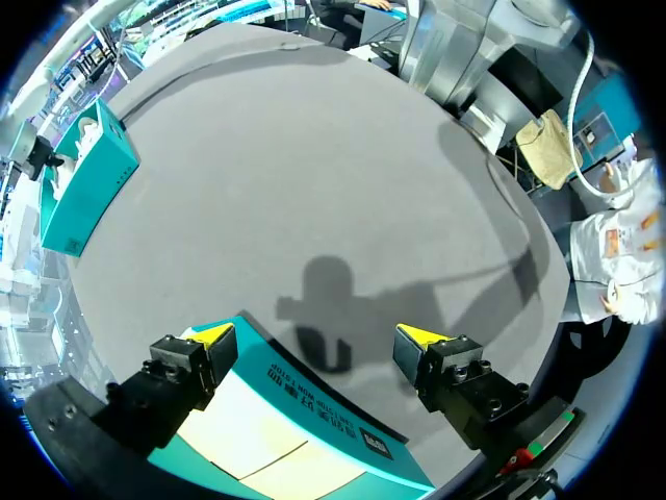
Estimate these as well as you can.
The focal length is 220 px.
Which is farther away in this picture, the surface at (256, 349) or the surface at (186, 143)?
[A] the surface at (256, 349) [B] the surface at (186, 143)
B
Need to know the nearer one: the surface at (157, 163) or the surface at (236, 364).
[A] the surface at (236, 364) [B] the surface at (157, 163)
A
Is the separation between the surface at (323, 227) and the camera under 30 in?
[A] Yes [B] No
A
